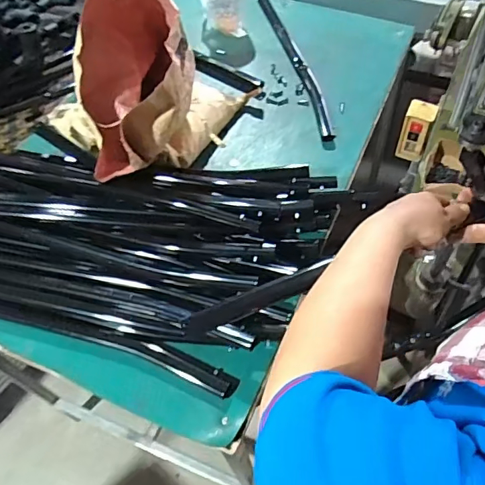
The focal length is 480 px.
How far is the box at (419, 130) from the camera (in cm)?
89.6
